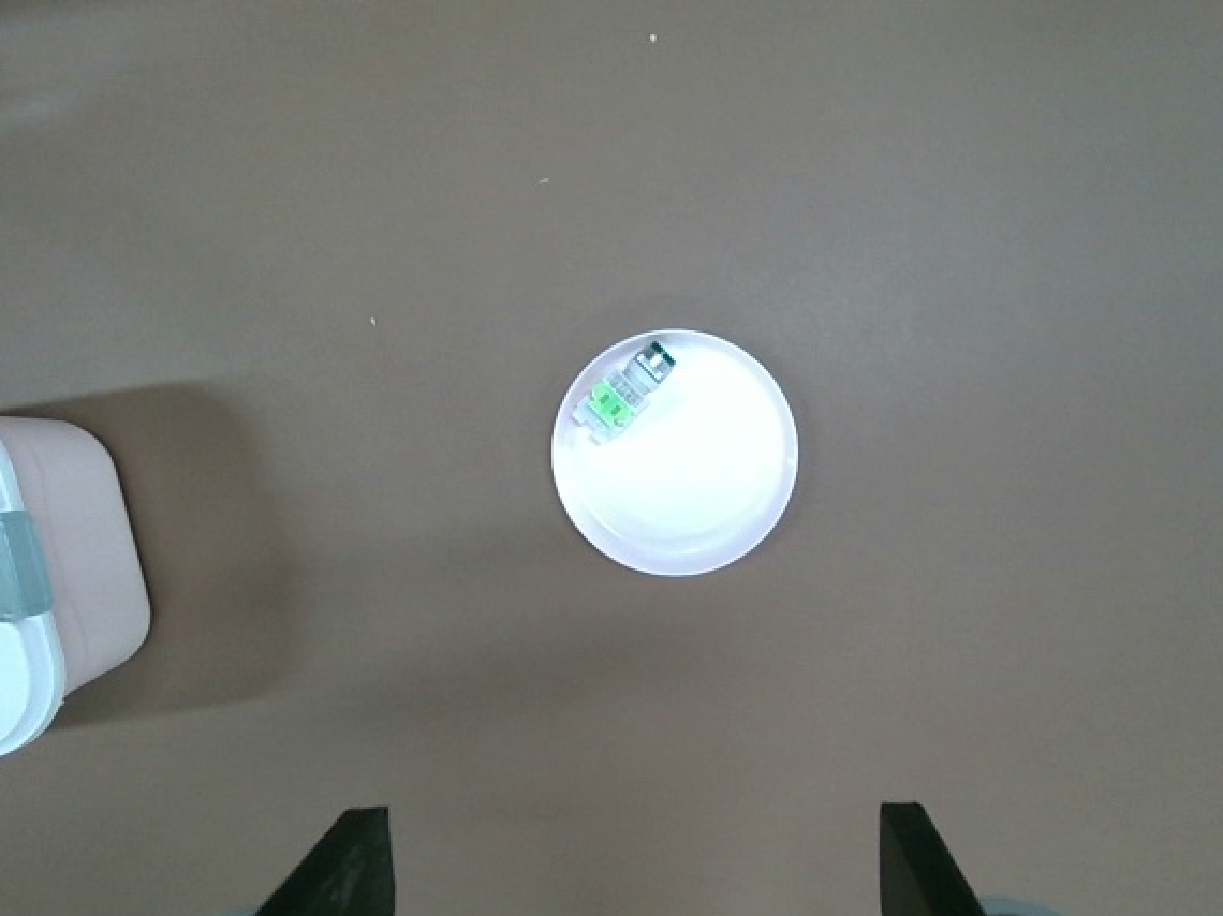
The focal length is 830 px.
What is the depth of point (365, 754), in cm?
67.7
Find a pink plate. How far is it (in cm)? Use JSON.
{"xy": [698, 518], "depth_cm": 64.4}
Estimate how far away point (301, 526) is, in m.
0.652
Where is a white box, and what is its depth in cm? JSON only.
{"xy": [43, 539], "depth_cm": 53.6}
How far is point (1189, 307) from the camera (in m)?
0.618
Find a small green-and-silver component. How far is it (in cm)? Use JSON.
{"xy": [634, 391], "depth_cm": 60.8}
